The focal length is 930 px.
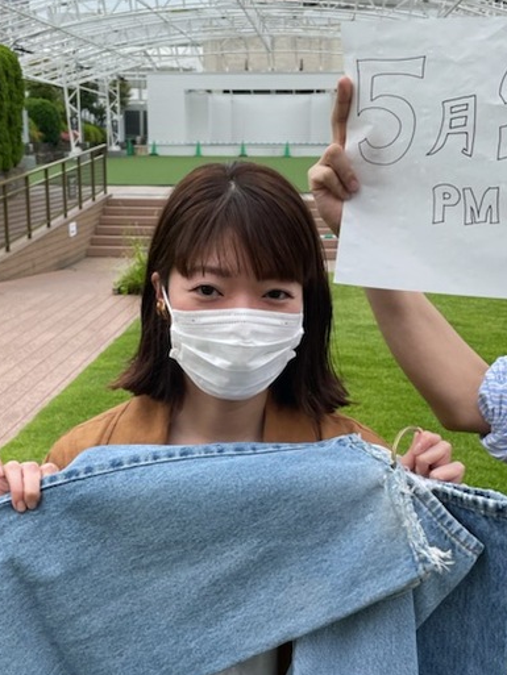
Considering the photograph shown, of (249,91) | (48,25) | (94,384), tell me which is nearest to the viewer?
(94,384)

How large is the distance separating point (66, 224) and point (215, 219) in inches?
538

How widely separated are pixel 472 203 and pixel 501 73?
18 cm

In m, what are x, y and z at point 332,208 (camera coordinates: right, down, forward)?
(0.12, -0.20, 1.44)

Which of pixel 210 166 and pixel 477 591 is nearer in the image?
pixel 477 591

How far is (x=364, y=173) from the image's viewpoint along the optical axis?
1416 mm

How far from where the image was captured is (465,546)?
1136 millimetres

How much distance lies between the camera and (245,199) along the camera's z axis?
1.37 m

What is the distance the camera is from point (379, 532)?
1110 millimetres

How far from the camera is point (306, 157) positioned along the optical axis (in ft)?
127

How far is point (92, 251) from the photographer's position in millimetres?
15534

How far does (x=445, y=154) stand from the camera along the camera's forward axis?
53.9 inches

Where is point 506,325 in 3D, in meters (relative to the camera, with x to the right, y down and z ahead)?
(2.46, -0.11, 9.13)

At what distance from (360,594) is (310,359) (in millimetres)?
513

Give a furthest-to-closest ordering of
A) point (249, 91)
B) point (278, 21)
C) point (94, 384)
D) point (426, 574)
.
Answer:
point (249, 91), point (278, 21), point (94, 384), point (426, 574)

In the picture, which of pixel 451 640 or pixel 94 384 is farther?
pixel 94 384

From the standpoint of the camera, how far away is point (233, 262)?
4.55 feet

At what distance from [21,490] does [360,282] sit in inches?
22.4

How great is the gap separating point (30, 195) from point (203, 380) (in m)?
14.4

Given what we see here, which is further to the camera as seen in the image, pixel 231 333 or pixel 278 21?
pixel 278 21

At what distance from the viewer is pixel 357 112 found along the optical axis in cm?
139

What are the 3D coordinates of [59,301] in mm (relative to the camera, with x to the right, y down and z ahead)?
(-2324, -425, 11148)

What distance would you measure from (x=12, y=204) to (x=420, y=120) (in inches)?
546
